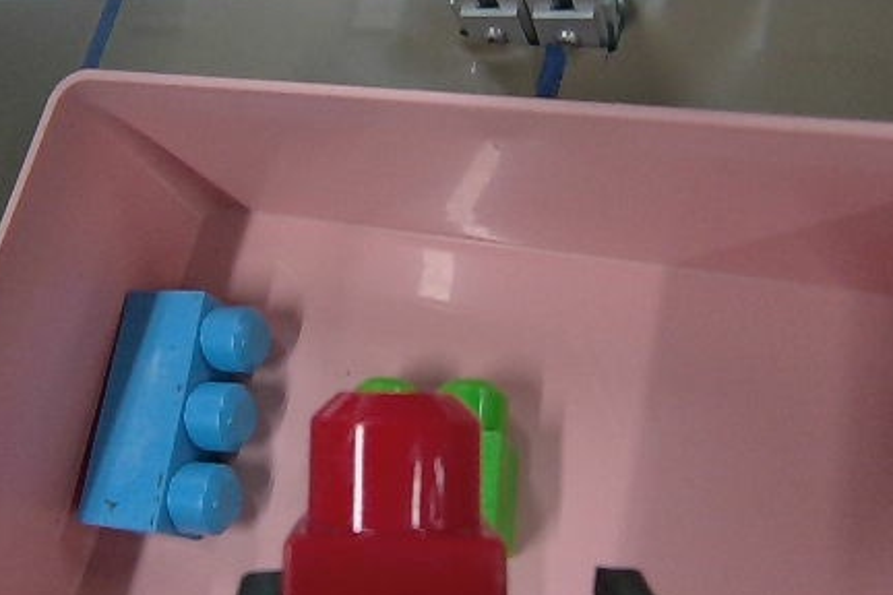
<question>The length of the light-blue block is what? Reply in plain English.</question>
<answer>0.094 meters, roughly.</answer>
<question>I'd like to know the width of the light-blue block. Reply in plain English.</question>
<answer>roughly 0.061 meters</answer>
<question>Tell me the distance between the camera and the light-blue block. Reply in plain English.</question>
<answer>Somewhere near 0.372 meters.</answer>
